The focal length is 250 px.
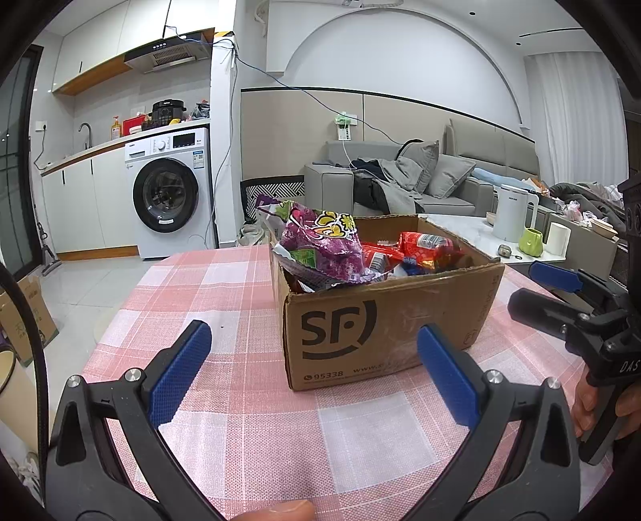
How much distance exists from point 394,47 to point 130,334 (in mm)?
3610

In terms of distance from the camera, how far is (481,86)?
95.19 inches

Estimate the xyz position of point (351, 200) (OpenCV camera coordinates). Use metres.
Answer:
(0.252, -0.335, 1.587)

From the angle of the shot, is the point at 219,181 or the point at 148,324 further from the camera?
the point at 219,181

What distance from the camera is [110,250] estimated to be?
6.491 feet

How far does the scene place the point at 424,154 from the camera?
2.049 meters

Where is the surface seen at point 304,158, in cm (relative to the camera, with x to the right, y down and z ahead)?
(-10.2, -103.8, 262.5)

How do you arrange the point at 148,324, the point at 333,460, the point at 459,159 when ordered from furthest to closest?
the point at 459,159 > the point at 148,324 > the point at 333,460

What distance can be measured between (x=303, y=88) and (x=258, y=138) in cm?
77.0

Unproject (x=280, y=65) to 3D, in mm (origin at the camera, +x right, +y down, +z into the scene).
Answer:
(-397, -2231, 2324)

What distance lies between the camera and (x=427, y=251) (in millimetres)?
280

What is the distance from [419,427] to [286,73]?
10.180 feet

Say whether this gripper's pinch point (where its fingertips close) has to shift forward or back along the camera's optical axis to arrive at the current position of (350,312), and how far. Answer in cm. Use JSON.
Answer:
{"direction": "forward", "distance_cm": 6.6}

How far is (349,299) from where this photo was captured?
0.190 meters

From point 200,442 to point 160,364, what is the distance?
0.576 feet

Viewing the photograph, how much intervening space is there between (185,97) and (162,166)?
3.482 feet

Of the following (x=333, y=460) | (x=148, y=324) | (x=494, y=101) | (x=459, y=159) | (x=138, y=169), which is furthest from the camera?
(x=494, y=101)

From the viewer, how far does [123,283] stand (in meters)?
1.598

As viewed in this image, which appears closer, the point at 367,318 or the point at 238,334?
the point at 367,318

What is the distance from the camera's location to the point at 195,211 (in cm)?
191.3

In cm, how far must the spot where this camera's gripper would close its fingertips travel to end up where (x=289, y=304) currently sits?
5.6

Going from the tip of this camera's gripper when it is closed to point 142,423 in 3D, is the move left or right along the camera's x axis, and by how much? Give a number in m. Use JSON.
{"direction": "left", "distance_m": 0.049}

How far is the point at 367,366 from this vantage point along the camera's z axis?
234mm

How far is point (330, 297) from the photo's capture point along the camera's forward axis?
7.34 inches

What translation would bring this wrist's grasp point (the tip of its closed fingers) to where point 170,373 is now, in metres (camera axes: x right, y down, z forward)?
(-0.052, 0.010, -0.059)

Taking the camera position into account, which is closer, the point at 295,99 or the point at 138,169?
the point at 138,169

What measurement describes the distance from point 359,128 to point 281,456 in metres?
2.924
